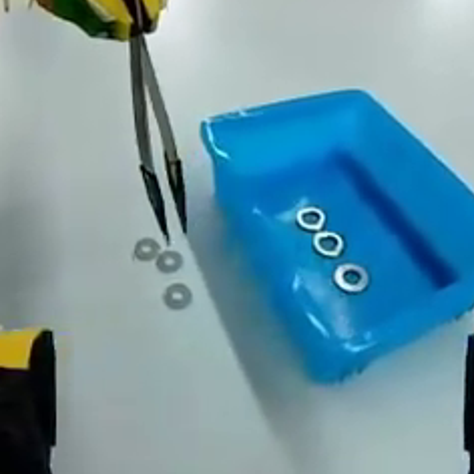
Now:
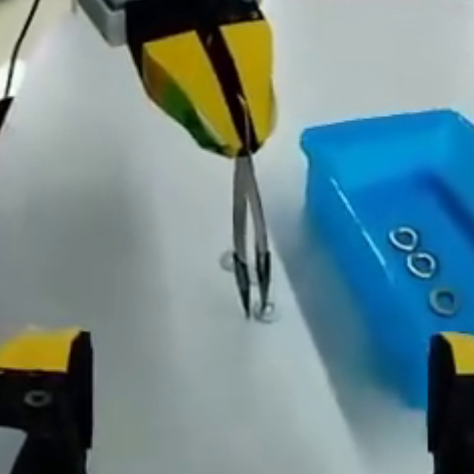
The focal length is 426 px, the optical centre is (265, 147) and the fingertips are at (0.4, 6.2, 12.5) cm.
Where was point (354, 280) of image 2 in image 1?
[261, 262]
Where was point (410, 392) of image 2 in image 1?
[316, 369]
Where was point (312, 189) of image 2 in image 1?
[219, 177]
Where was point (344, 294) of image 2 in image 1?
[251, 276]
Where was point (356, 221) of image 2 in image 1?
[263, 206]
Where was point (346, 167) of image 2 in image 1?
[252, 153]
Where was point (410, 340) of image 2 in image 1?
[316, 317]
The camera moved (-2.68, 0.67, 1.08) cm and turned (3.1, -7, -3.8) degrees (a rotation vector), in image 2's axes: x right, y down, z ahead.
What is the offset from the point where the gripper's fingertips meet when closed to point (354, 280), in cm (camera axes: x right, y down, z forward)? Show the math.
In image 1: (261, 262)
Lens distortion: too large to triangulate
Depth: about 20.9 cm
Right of the camera: about 4.6 cm
Down from the camera: about 6.8 cm
From the fingertips = (right, down, depth) - fingertips = (4.6, 6.8, 20.9) - (0.4, 6.2, 12.5) = (4.2, 0.6, 8.4) cm
Would closing now pinch that exact spot? no
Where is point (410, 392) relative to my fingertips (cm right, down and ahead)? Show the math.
In image 1: (316, 369)
Lens distortion: too large to triangulate
Depth: about 16.0 cm
Right of the camera: about 6.5 cm
Down from the camera: about 11.0 cm
From the fingertips = (right, down, depth) - fingertips = (6.5, 11.0, 16.0) - (0.4, 6.2, 12.5) = (6.1, 4.8, 3.5) cm
Would closing now pinch that exact spot? no
